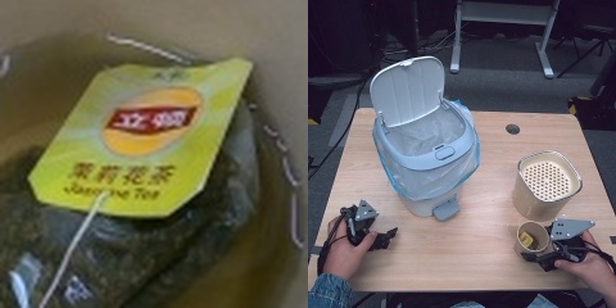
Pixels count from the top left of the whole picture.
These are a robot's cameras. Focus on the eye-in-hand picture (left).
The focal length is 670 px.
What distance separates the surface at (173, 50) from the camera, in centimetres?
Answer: 12.0 centimetres
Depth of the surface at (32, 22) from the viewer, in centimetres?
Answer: 11.1 centimetres
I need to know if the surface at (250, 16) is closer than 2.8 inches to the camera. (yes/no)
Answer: No
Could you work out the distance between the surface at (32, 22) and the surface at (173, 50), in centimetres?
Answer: 2.6 centimetres
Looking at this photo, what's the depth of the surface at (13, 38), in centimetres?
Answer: 11.1 centimetres
